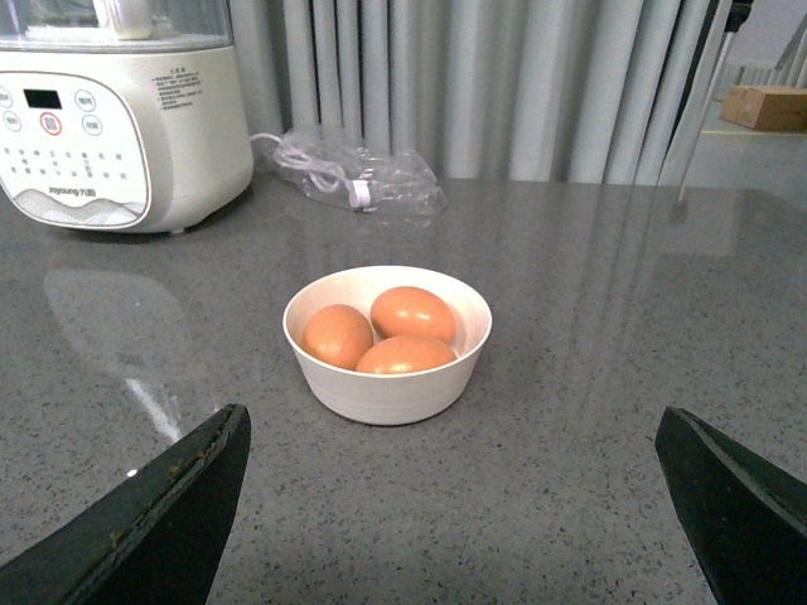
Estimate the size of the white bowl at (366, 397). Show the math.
True size ≈ 10.8 cm
Edges: (291, 345), (482, 345)
Size in pixels = 482 - 291 = 191 px
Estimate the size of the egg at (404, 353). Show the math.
True size ≈ 5.0 cm
Edges: (360, 359), (451, 348)
Size in pixels = sqrt((451 - 360)^2 + (359 - 348)^2) = 92 px
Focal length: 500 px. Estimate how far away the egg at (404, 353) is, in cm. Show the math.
Depth = focal length * true size / size in pixels = 500 * 5.0 / 92 = 27.2 cm
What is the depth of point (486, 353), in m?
0.335
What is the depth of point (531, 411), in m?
0.286
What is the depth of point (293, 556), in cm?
20.8
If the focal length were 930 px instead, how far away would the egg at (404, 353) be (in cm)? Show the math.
Depth = focal length * true size / size in pixels = 930 * 5.0 / 92 = 50.5 cm
